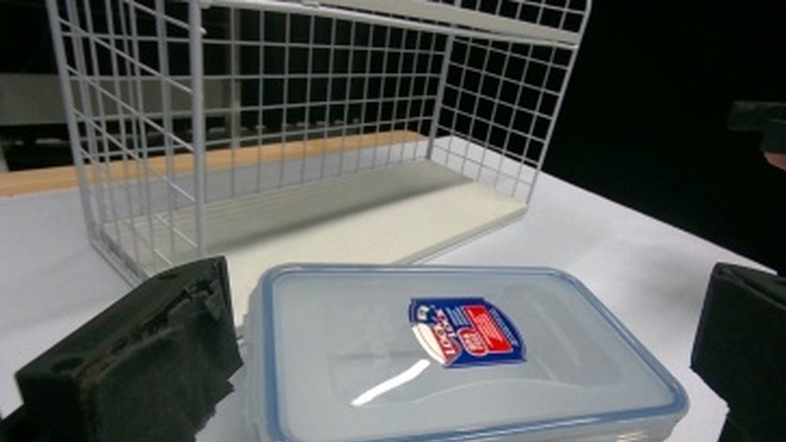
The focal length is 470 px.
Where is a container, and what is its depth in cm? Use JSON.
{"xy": [462, 397], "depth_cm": 19.4}
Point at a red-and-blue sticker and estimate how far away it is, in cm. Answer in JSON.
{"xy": [466, 332], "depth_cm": 23.1}
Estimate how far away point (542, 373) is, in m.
0.217
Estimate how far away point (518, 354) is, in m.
0.225
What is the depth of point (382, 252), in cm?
39.2
